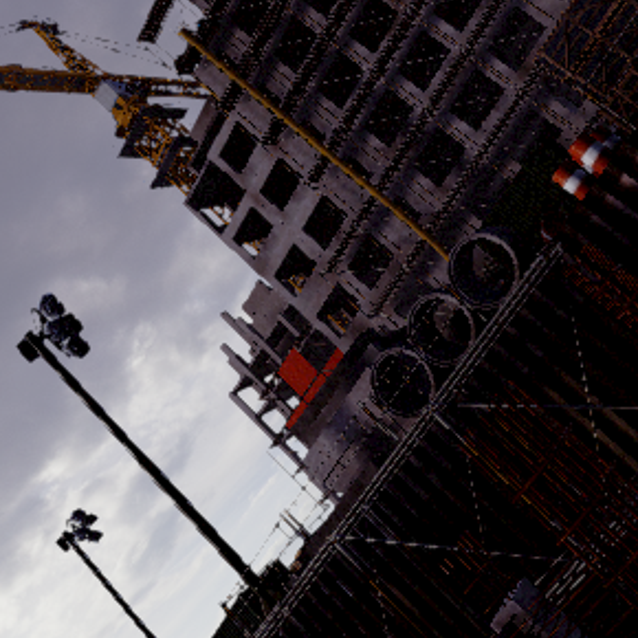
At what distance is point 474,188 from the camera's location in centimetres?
3872

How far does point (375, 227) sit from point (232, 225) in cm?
1089

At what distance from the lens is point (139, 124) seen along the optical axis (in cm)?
6472

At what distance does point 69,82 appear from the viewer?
66.7 metres

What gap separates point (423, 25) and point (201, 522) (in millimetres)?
28807

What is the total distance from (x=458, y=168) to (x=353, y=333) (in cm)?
1276

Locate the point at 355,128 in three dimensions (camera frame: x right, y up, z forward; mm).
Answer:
(2201, 11760, 41883)

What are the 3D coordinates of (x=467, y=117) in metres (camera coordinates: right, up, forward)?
(9.55, 13.13, 43.29)

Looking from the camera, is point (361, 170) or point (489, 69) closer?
point (489, 69)

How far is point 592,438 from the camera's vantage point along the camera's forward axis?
14.5 m

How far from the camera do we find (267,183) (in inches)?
1889

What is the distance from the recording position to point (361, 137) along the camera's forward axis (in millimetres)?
41792

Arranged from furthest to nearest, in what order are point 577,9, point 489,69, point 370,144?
point 370,144 > point 489,69 > point 577,9

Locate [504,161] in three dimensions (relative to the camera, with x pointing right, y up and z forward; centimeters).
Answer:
(1033, 883, 3735)

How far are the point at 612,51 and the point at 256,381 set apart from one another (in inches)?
2833

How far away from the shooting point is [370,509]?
17596mm

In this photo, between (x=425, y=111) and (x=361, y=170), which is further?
(x=361, y=170)

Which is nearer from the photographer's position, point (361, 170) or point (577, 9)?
point (577, 9)

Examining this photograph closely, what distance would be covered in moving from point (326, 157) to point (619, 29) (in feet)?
100.0

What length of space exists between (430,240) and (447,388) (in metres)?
23.9

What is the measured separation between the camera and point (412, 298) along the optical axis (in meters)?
47.9

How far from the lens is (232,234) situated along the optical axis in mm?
48869

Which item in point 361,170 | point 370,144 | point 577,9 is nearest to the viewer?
point 577,9
